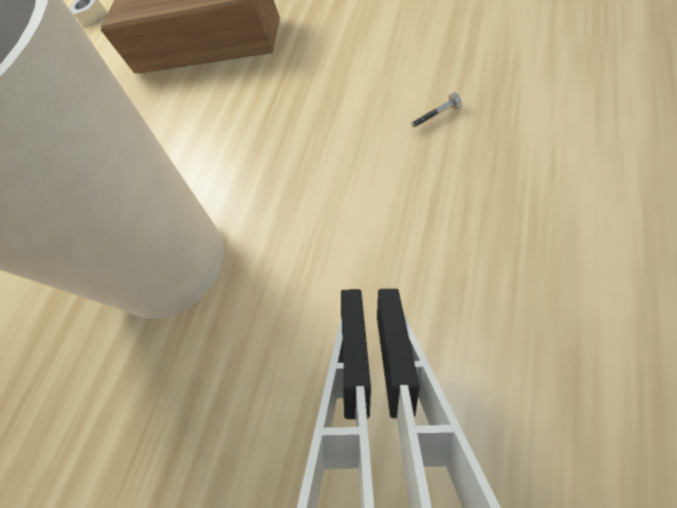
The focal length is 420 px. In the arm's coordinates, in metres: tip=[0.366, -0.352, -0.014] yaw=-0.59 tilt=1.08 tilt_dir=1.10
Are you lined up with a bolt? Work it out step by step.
Bolt: at (443, 107)
Going straight down, the gripper lands at: (379, 327)
Error right in the picture ≈ 0.036 m
Error up in the picture ≈ 0.095 m
Picture right, in the arm's axes = (cos(yaw), sin(yaw)) = (cos(-0.59), sin(-0.59)) = (0.831, -0.556)
Picture up, in the arm's axes = (-sin(yaw), cos(yaw)) = (0.556, 0.831)
Move = error right × picture right + error up × picture up = 0.036 × (0.831, -0.556) + 0.095 × (0.556, 0.831) = (0.083, 0.059) m
Goal = tip + move = (0.366, -0.352) + (0.083, 0.059) = (0.449, -0.293) m
Distance to move = √(0.083² + 0.059²) = 0.102 m
Lined up (within 0.02 m)? 0.102 ≥ 0.02, so no
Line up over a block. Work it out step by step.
Block: at (189, 31)
Going straight down, the gripper lands at: (379, 327)
Error right in the picture ≈ -0.088 m
Error up in the picture ≈ 0.165 m
Picture right, in the arm's axes = (cos(yaw), sin(yaw)) = (cos(-0.59), sin(-0.59)) = (0.831, -0.556)
Picture up, in the arm's axes = (-sin(yaw), cos(yaw)) = (0.556, 0.831)
Move = error right × picture right + error up × picture up = -0.088 × (0.831, -0.556) + 0.165 × (0.556, 0.831) = (0.019, 0.186) m
Goal = tip + move = (0.366, -0.352) + (0.019, 0.186) = (0.385, -0.166) m
Distance to move = √(0.019² + 0.186²) = 0.187 m
Lined up already (within 0.02 m)? 0.187 ≥ 0.02, so no
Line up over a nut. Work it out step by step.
Nut: at (88, 12)
Going straight down, the gripper lands at: (379, 327)
Error right in the picture ≈ -0.180 m
Error up in the picture ≈ 0.235 m
Picture right, in the arm's axes = (cos(yaw), sin(yaw)) = (cos(-0.59), sin(-0.59)) = (0.831, -0.556)
Picture up, in the arm's axes = (-sin(yaw), cos(yaw)) = (0.556, 0.831)
Move = error right × picture right + error up × picture up = -0.180 × (0.831, -0.556) + 0.235 × (0.556, 0.831) = (-0.019, 0.295) m
Goal = tip + move = (0.366, -0.352) + (-0.019, 0.295) = (0.347, -0.057) m
Distance to move = √((-0.019)² + 0.295²) = 0.296 m
Lined up already (within 0.02 m)? 0.296 ≥ 0.02, so no
